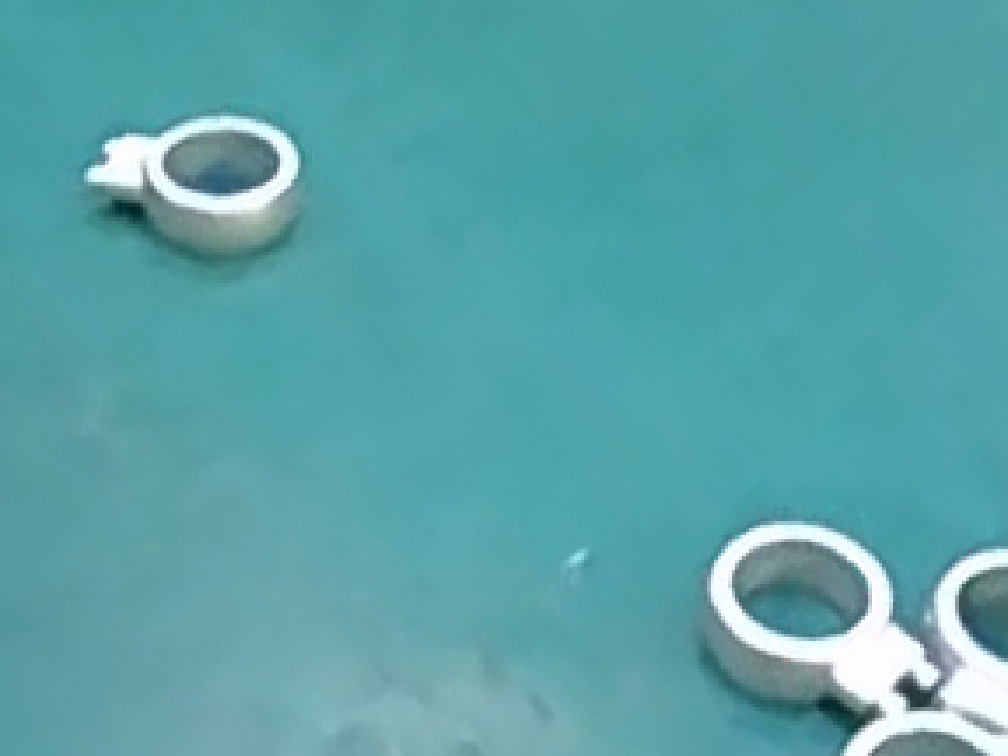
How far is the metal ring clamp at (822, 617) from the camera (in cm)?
33.0
